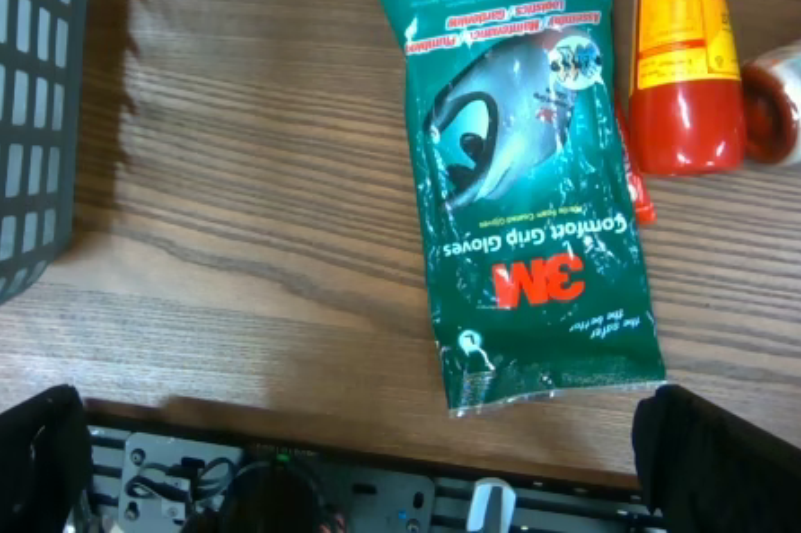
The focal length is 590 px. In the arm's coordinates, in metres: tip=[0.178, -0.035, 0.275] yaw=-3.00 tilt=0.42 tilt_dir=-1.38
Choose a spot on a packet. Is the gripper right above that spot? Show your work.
Packet: pixel (496, 2)
Spot straight below the gripper: (378, 244)
Offset right in the picture ~ 0.067 m
Offset up in the picture ~ 0.146 m
Picture right, in the arm's axes = (cos(yaw), sin(yaw)) = (cos(-3.00), sin(-3.00)) = (-0.990, -0.141)
Picture up, in the arm's axes = (-sin(yaw), cos(yaw)) = (0.141, -0.990)
Move = offset right * picture right + offset up * picture up = 0.067 * (-0.990, -0.141) + 0.146 * (0.141, -0.990) = (-0.046, -0.154) m
Goal = tip + move = (0.178, -0.035) + (-0.046, -0.154) = (0.132, -0.189) m
Distance to move = sqrt((-0.046)**2 + (-0.154)**2) = 0.161 m
Lined up (within 0.02 m)? 0.161 >= 0.02, so no
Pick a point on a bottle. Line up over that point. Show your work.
Bottle: pixel (686, 113)
Spot straight below the gripper: (378, 244)
Offset right in the picture ~ 0.172 m
Offset up in the picture ~ 0.081 m
Picture right, in the arm's axes = (cos(yaw), sin(yaw)) = (cos(-3.00), sin(-3.00)) = (-0.990, -0.141)
Picture up, in the arm's axes = (-sin(yaw), cos(yaw)) = (0.141, -0.990)
Move = offset right * picture right + offset up * picture up = 0.172 * (-0.990, -0.141) + 0.081 * (0.141, -0.990) = (-0.159, -0.104) m
Goal = tip + move = (0.178, -0.035) + (-0.159, -0.104) = (0.019, -0.139) m
Distance to move = sqrt((-0.159)**2 + (-0.104)**2) = 0.190 m
Lined up to begin with (within 0.02 m)? 0.190 >= 0.02, so no
